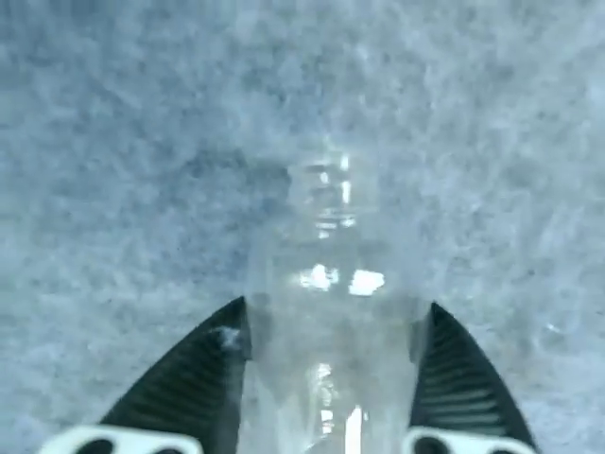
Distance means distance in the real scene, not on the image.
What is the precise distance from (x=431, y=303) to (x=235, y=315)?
0.053 metres

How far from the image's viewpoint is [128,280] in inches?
4.83

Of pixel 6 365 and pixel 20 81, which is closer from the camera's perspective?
pixel 20 81

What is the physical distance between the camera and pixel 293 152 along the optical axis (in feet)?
0.341

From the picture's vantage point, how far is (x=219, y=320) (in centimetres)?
10.9

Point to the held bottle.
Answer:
[331, 264]

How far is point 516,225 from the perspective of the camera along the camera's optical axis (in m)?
0.109

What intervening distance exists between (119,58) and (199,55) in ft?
0.061

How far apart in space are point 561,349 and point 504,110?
7.3cm

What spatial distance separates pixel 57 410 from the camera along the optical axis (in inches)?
5.77

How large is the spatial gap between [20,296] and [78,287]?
1.9 centimetres

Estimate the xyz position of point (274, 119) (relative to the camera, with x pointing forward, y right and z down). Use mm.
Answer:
(101, -9, -26)

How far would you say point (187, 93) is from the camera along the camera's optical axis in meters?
0.099

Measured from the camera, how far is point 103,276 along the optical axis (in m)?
0.122

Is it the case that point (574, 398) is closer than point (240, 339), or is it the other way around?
point (240, 339)

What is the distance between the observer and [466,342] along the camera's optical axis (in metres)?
0.100

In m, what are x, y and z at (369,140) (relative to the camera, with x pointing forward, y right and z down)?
(0.102, 0.013, -0.021)

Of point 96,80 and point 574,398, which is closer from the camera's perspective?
point 96,80
